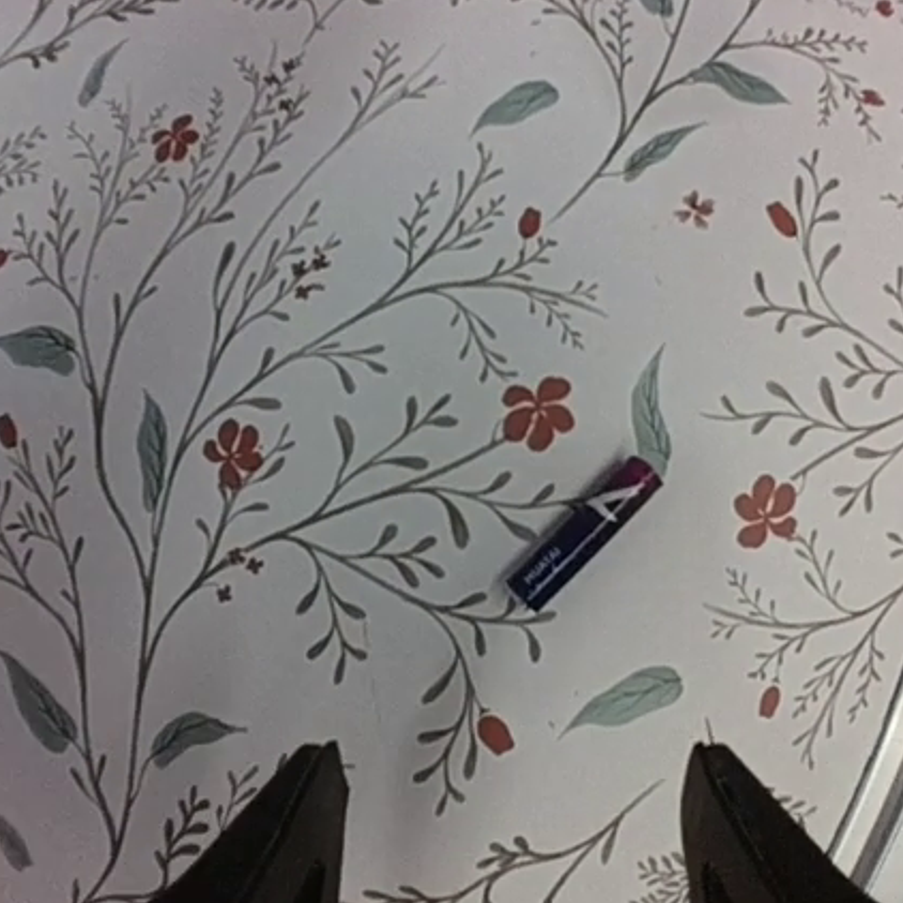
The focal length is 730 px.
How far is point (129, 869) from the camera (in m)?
0.148
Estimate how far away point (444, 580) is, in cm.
16.7
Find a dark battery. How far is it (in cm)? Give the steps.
Position in the image: (583, 531)
Endpoints: (516, 598), (651, 463)
Size in the image = √((651 - 516)² + (598 - 463)²) = 191 px
True size ≈ 4.3 cm
Depth = focal length × true size / size in the image = 730 × 4.3 / 191 = 16.4 cm
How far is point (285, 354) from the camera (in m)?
0.171
